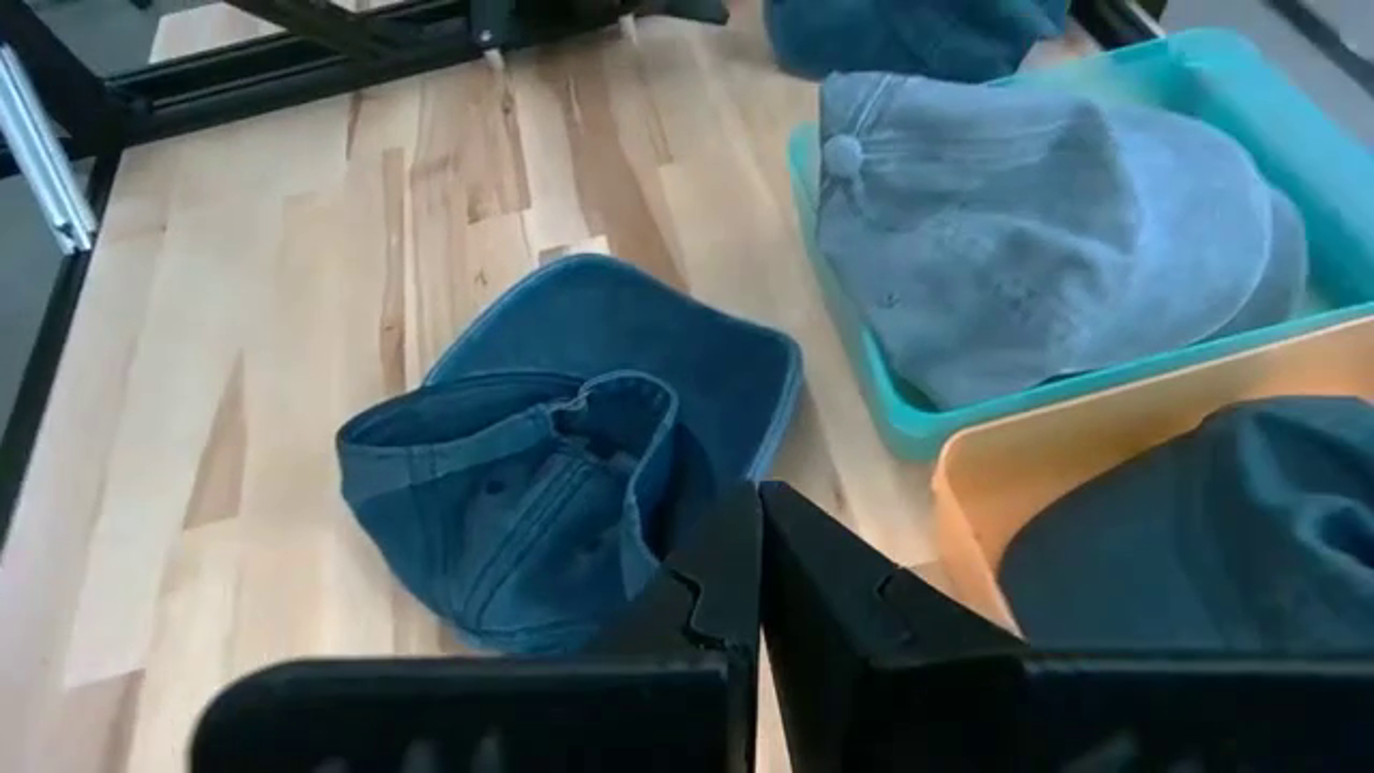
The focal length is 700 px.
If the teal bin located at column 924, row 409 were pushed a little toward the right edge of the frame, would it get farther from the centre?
Yes.
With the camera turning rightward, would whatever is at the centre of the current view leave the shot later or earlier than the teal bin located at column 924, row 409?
Earlier.
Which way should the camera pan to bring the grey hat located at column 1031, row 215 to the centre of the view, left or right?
Right.
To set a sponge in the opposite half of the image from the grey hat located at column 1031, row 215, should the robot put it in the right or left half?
Left.
